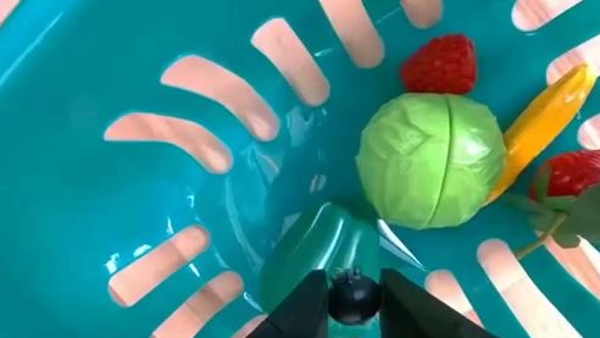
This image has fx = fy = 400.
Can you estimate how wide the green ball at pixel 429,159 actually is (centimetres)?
5.0 cm.
